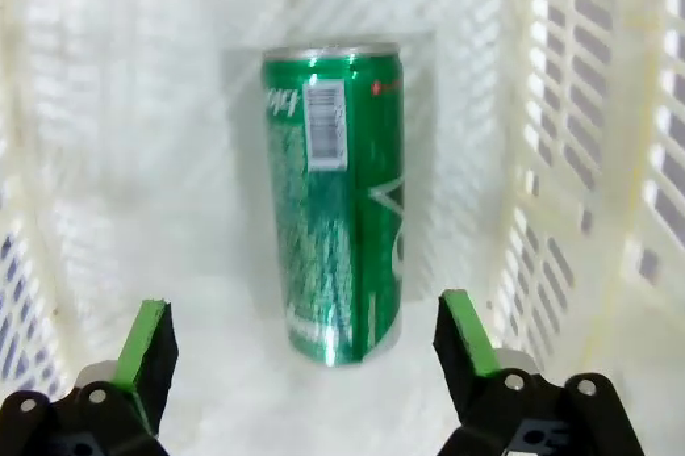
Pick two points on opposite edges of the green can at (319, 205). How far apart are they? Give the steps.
True size: about 4.8 cm
Edges: (275, 208), (401, 201)
Size in pixels = sqrt((401 - 275)^2 + (208 - 201)^2) = 126 px
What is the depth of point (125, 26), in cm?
18.7
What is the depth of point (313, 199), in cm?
16.5
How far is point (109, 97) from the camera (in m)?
0.20
